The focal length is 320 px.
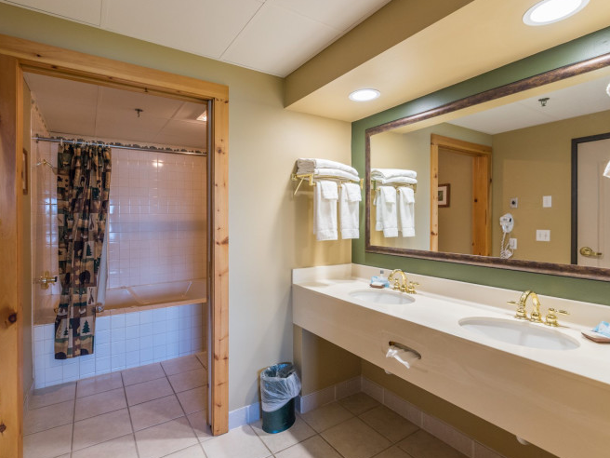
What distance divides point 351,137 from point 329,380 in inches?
72.1

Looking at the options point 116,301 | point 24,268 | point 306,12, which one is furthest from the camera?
point 116,301

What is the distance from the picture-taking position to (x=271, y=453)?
1813 mm

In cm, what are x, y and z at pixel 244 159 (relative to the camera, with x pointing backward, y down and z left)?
(-201, -44, 39)

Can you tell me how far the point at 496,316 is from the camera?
1508mm

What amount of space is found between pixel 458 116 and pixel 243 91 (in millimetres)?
1279

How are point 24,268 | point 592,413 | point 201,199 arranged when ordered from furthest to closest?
1. point 201,199
2. point 24,268
3. point 592,413

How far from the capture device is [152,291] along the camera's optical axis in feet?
11.9

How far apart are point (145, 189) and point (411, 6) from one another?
3.30 metres

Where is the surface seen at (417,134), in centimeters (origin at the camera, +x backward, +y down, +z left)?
(-208, -60, -71)

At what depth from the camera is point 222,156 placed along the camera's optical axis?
1.92m

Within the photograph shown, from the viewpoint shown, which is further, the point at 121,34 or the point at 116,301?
the point at 116,301

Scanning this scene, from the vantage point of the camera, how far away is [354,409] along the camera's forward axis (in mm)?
2288

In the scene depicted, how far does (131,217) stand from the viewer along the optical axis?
3585 mm

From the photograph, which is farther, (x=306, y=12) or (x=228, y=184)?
(x=228, y=184)

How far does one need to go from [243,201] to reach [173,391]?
1.61m

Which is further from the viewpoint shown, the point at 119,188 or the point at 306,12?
the point at 119,188

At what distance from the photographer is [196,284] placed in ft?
12.7

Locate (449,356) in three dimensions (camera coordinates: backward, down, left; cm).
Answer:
(-130, 50, -57)

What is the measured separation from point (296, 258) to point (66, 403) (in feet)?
6.41

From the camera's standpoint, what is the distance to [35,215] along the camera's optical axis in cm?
267

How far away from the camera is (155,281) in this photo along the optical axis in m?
3.75

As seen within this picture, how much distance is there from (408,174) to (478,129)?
499 millimetres
